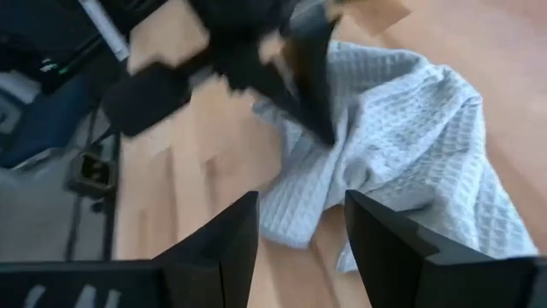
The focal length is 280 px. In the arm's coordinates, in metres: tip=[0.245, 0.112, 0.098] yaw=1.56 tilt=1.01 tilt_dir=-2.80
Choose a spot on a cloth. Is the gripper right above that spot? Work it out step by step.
Cloth: pixel (407, 154)
Going straight down, the gripper lands at: (369, 256)
Error right in the picture: about 0.041 m
Error up in the picture: about 0.057 m
Picture right, in the arm's axes = (cos(yaw), sin(yaw)) = (cos(1.56), sin(1.56)) = (0.011, 1.000)
Picture up, in the arm's axes = (-sin(yaw), cos(yaw)) = (-1.000, 0.011)
Move = error right * picture right + error up * picture up = 0.041 * (0.011, 1.000) + 0.057 * (-1.000, 0.011) = (-0.057, 0.042) m
Target = tip + move = (0.245, 0.112) + (-0.057, 0.042) = (0.188, 0.154) m
Distance to move = sqrt((-0.057)^2 + 0.042^2) = 0.071 m
Lined up (within 0.02 m)? 0.071 >= 0.02, so no
